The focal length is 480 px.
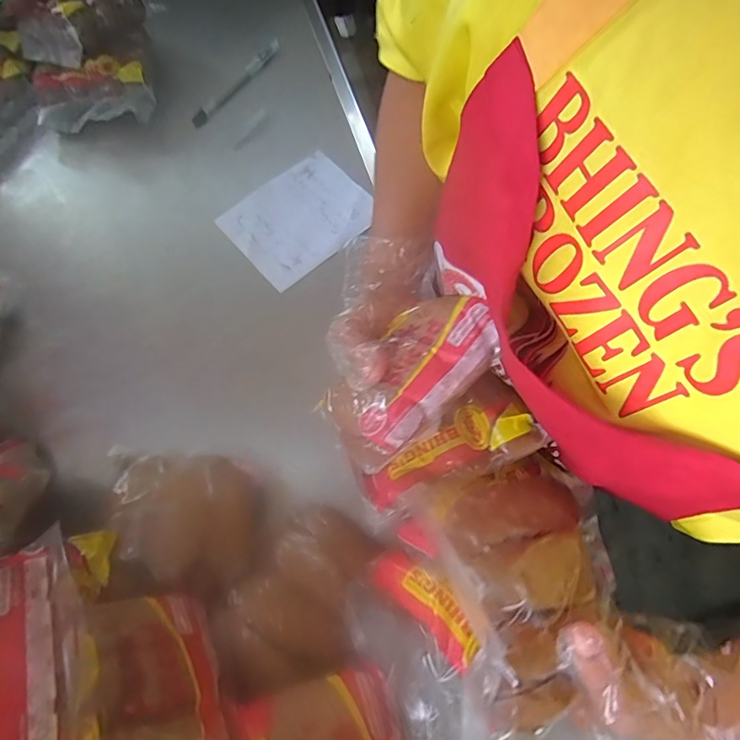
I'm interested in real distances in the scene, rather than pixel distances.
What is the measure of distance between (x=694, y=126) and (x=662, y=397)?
0.101 metres

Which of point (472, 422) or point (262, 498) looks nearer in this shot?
point (472, 422)

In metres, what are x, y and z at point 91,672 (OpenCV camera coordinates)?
(-0.140, 0.152, 0.239)

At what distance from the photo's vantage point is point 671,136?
166 mm

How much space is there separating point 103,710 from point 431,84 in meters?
0.363

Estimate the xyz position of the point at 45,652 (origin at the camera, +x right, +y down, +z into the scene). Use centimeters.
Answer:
(-15.8, 13.8, 23.3)

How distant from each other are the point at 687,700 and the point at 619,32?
12.82 inches

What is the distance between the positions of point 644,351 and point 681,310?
2.1 centimetres

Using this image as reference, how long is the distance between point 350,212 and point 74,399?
1.003 feet

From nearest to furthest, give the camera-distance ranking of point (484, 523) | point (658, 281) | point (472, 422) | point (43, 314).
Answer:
point (658, 281) → point (484, 523) → point (472, 422) → point (43, 314)

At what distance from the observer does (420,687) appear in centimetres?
28.0

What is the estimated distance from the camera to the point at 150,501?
0.339 m

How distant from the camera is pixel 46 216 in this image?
46.9cm

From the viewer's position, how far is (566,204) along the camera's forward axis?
0.198 metres

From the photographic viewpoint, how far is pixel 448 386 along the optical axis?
297mm

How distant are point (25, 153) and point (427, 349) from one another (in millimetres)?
505

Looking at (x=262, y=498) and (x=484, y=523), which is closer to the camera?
(x=484, y=523)

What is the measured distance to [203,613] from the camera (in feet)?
1.009

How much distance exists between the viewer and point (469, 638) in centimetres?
27.6

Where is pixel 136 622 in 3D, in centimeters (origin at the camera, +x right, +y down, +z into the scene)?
(-13.7, 14.7, 27.9)

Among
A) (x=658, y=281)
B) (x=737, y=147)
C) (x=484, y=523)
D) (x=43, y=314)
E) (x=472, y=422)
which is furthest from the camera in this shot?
(x=43, y=314)

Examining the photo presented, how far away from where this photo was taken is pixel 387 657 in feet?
0.961
